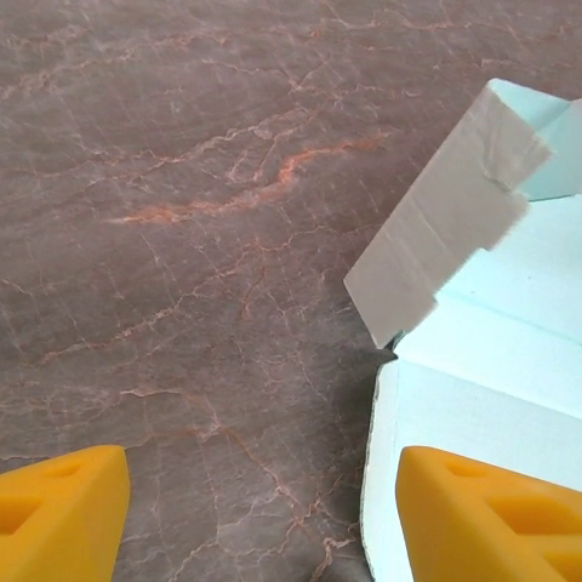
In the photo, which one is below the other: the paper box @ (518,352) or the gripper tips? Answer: The gripper tips.
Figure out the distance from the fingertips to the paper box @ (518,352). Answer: Around 213 mm.
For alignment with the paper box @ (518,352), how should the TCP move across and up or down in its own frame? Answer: 137 mm right, 68 mm down.
